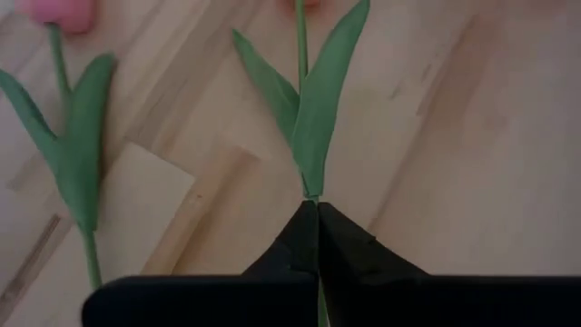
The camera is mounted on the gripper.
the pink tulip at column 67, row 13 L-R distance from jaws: left: 12.3 cm
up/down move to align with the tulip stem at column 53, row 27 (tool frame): up: 7.2 cm
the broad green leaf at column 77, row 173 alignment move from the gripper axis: left: 11.8 cm / up: 0.2 cm
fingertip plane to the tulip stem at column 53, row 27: 7.7 cm
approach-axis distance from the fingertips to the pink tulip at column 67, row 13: 6.6 cm
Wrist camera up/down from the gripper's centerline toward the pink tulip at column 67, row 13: up
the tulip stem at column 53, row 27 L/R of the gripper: left
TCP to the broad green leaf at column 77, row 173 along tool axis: 3.9 cm
